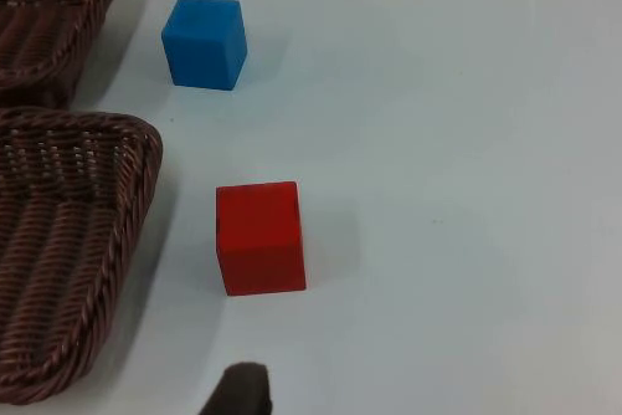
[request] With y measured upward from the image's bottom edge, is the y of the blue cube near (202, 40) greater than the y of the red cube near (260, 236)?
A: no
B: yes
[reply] B
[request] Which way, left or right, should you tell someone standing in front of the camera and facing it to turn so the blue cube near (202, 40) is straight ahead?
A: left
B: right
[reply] B
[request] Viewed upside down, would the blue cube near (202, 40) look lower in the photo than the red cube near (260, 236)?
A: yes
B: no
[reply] A
